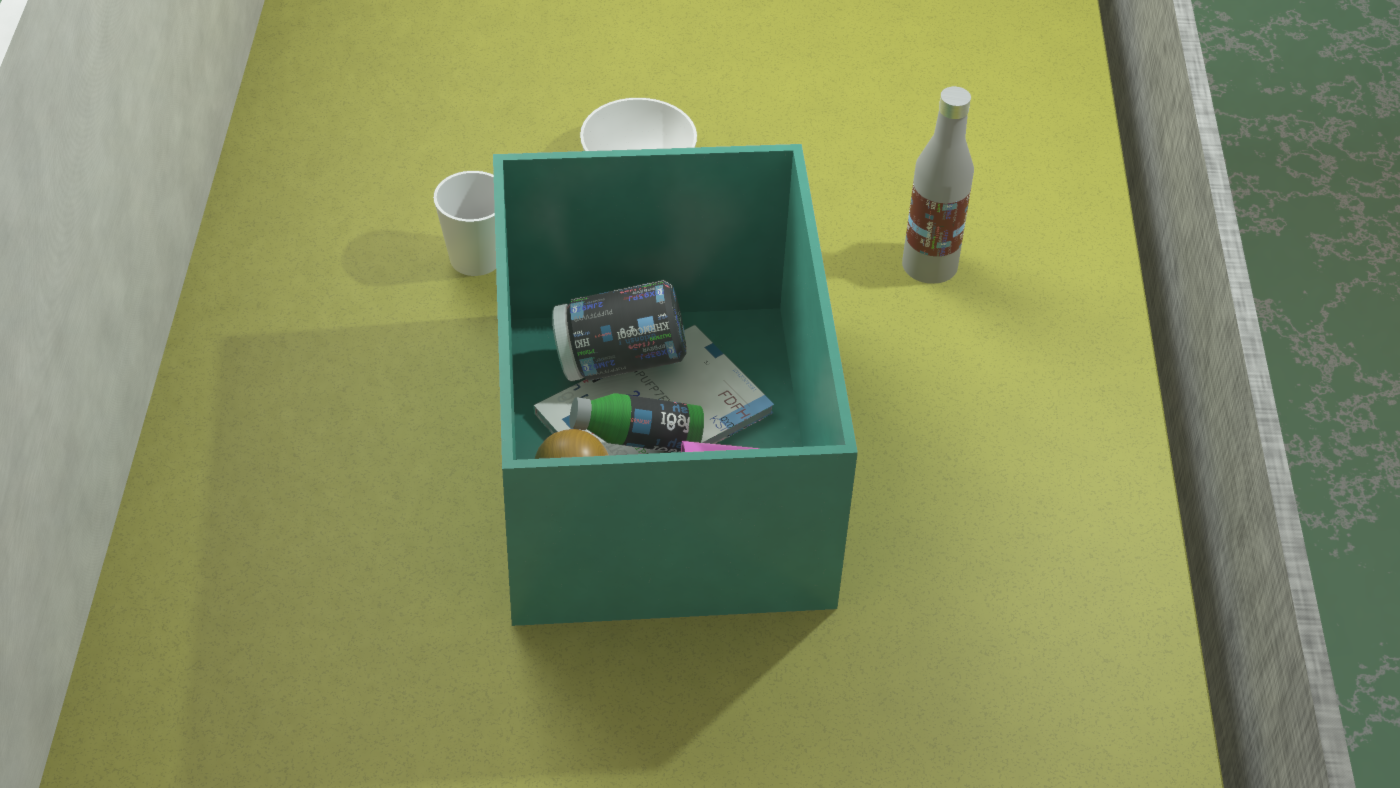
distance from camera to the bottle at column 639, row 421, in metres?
Maybe 1.98 metres.
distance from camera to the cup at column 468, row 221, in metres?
Maybe 2.14 metres.
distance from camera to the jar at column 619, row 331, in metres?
Maybe 2.04 metres.
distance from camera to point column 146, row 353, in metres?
Maybe 2.06 metres.
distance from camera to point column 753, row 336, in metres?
Maybe 2.16 metres.
